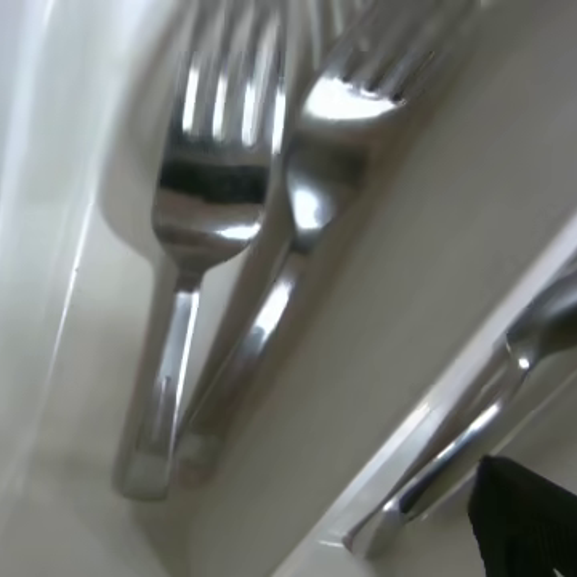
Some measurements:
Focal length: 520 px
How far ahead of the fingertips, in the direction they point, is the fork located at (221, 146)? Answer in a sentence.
The forward distance from the fingertips along the approach axis to the fork located at (221, 146) is 53mm.
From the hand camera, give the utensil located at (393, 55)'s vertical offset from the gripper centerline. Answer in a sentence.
Viewed through the wrist-mounted camera, the utensil located at (393, 55) is displaced vertically from the gripper's boresight by 70mm up.
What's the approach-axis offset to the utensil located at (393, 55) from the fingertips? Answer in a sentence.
Along the tool axis, the utensil located at (393, 55) sits beyond the tool tip by 56mm.
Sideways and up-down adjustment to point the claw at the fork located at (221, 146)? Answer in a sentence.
The planar move that aligns the end effector with the fork located at (221, 146) is 0mm right and 50mm up.
